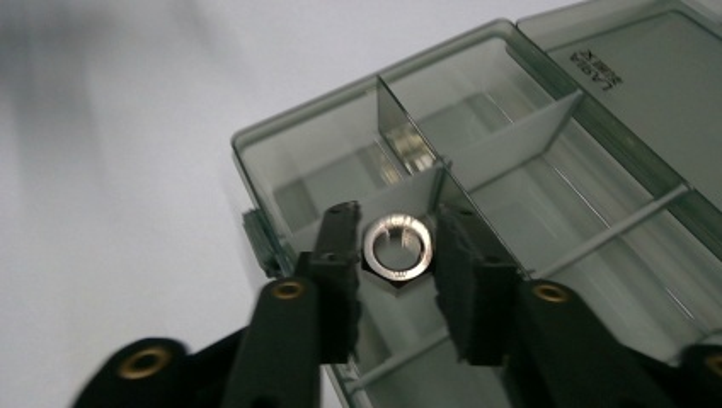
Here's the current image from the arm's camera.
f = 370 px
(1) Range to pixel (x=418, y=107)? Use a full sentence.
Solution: The distance between the lens and pixel (x=418, y=107) is 0.180m.
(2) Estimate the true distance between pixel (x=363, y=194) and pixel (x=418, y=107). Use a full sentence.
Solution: The Euclidean distance from pixel (x=363, y=194) to pixel (x=418, y=107) measures 0.051m.
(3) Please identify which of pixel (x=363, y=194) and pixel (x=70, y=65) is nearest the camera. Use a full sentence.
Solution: Out of pixel (x=363, y=194) and pixel (x=70, y=65), closest to the camera is pixel (x=363, y=194).
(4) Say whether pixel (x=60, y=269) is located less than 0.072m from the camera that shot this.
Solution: nope
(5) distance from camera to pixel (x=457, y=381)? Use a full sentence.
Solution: Relative to the camera, pixel (x=457, y=381) sits at a depth of 0.135m.
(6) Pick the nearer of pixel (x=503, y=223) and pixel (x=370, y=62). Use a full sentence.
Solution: For pixel (x=503, y=223) versus pixel (x=370, y=62), closer to the camera is pixel (x=503, y=223).
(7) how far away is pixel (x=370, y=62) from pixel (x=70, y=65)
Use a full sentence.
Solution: The segment joining pixel (x=70, y=65) and pixel (x=370, y=62) has a length of 0.189m.
